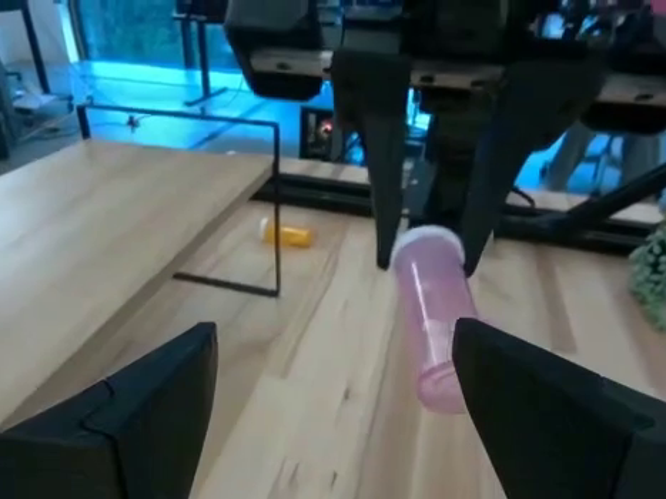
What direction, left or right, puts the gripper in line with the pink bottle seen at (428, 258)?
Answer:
Right.
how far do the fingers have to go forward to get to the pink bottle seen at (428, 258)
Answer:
Roughly 5.4 centimeters.
